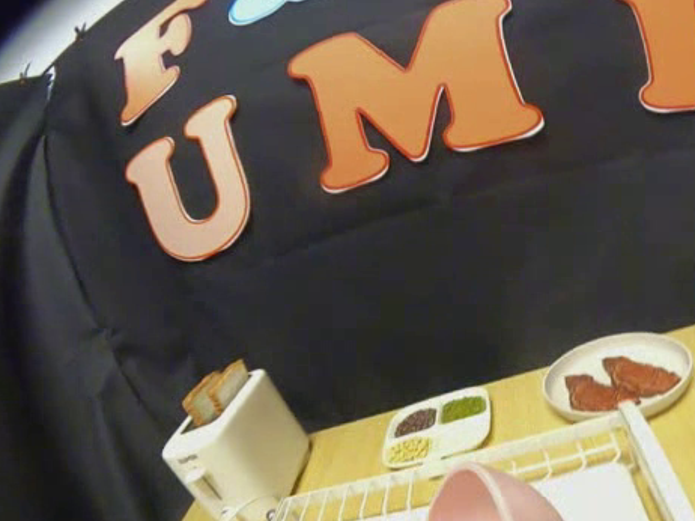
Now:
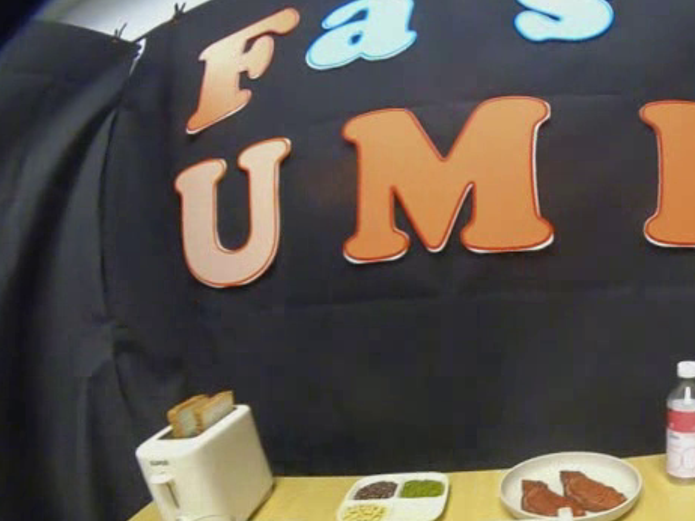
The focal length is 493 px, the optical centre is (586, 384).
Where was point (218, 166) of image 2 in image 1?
[165, 144]
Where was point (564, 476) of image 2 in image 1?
[608, 364]
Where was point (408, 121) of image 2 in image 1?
[357, 43]
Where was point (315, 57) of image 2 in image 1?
[238, 16]
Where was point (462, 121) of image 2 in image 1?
[417, 29]
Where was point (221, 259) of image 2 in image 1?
[195, 231]
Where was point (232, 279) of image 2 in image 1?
[212, 247]
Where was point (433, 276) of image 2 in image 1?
[424, 185]
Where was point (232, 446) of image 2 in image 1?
[257, 416]
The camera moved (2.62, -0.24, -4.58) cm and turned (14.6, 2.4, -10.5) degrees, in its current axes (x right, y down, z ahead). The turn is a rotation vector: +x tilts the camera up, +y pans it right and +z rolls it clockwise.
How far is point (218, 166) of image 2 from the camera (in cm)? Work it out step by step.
In image 1: (165, 144)
Lens distortion: too large to triangulate
Depth by eye ≈ 63.2 cm
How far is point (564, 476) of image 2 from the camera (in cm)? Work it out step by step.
In image 1: (608, 364)
Lens distortion: too large to triangulate
Depth by eye ≈ 68.3 cm
